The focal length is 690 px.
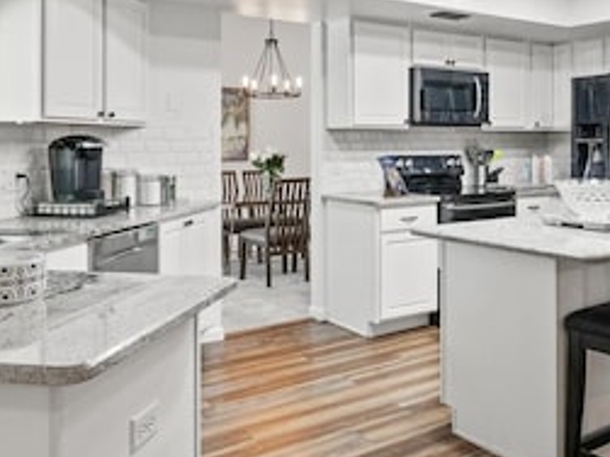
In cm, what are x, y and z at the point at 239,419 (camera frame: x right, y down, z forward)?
(-28, 84, 330)

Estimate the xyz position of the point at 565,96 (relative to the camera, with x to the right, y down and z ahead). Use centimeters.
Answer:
(227, -116, 570)

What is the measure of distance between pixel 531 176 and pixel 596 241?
3.53 metres

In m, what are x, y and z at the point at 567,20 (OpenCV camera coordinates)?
(1.99, -1.57, 4.90)

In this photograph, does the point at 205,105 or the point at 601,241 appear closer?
the point at 601,241

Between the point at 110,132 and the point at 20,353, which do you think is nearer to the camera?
the point at 20,353

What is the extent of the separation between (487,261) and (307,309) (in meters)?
2.61

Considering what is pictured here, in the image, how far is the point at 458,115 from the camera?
16.9 ft

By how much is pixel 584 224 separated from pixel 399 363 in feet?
5.18

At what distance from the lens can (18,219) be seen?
3.49m

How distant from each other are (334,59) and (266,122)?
3882 millimetres

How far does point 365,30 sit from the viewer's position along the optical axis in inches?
185

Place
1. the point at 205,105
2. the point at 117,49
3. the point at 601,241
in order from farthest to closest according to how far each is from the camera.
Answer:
the point at 205,105 > the point at 117,49 > the point at 601,241

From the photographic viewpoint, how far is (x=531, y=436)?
8.85 ft

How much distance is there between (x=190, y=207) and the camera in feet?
13.5

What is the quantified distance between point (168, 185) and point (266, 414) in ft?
4.97

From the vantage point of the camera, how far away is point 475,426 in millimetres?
2954

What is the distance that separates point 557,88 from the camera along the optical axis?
575 cm

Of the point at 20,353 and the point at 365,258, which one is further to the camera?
the point at 365,258

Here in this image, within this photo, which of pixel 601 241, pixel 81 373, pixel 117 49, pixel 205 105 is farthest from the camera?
pixel 205 105

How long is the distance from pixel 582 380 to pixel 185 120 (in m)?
2.94

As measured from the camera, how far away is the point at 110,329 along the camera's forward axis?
55.6 inches

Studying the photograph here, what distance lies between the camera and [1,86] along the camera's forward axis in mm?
3374
